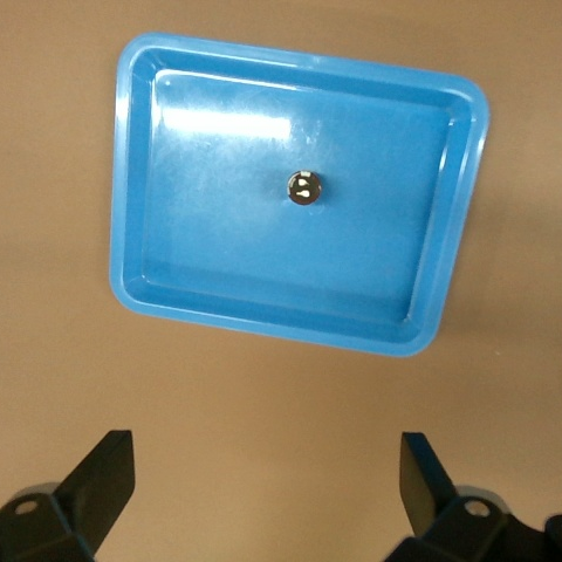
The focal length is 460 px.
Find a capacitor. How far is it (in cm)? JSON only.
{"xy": [306, 185], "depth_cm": 40.2}
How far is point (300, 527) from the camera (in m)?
0.560
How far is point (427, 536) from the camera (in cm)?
9.0
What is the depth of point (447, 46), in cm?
40.6
